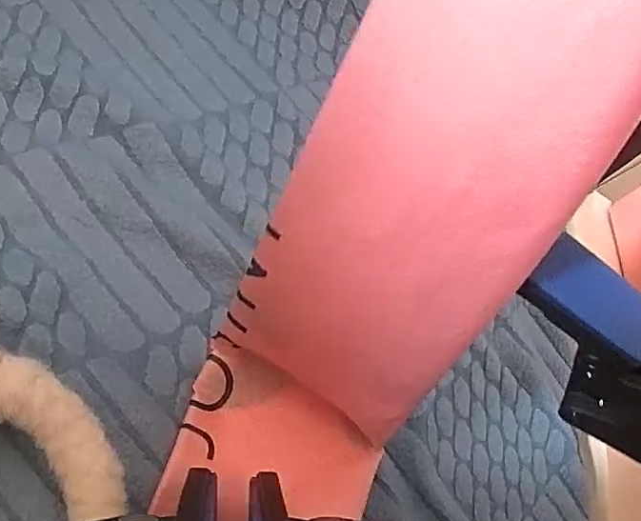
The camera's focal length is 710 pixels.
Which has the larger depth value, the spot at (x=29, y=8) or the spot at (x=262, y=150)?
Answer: The spot at (x=262, y=150).
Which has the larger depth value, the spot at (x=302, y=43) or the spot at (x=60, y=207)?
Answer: The spot at (x=302, y=43).
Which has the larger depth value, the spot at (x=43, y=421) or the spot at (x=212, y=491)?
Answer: The spot at (x=43, y=421).
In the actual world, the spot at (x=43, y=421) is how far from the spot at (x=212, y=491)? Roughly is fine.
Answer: Around 6 centimeters.
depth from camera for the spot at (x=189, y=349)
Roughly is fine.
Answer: Around 21 centimeters.
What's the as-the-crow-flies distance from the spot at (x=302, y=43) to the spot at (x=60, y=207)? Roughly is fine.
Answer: Around 16 centimeters.
